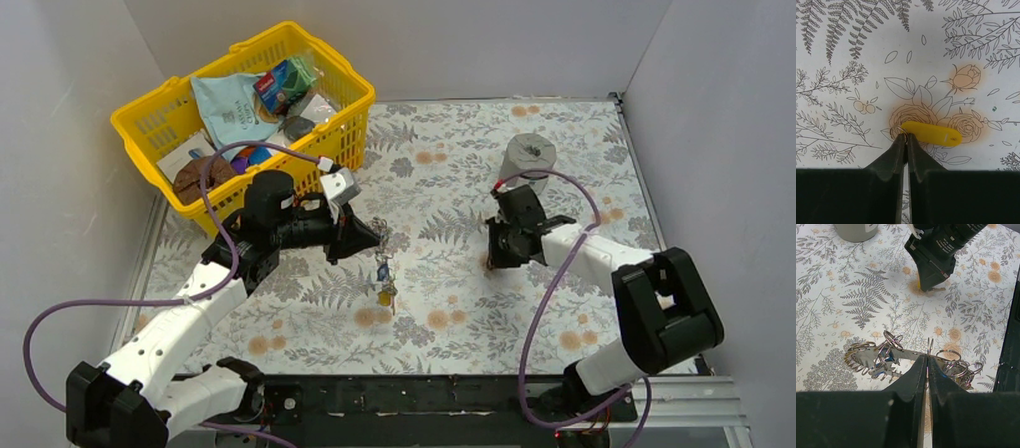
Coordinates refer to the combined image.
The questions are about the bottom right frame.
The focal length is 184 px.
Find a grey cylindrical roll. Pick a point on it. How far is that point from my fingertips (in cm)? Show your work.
Where the fingertips would meet: at (927, 359), depth ≈ 14.9 cm
Grey cylindrical roll: at (856, 231), depth ≈ 42.1 cm
Forward = object depth − fingertip depth = 42.1 − 14.9 = 27.2 cm
Right of the fingertips ≈ -16.9 cm
Down from the fingertips ≈ -26.6 cm
Distance = √(forward² + right² + down²) = √(27.2² + (-16.9)² + (-26.6)²) = 41.6 cm
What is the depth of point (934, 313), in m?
0.42
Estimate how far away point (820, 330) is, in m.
0.35
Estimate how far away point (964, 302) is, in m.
0.45
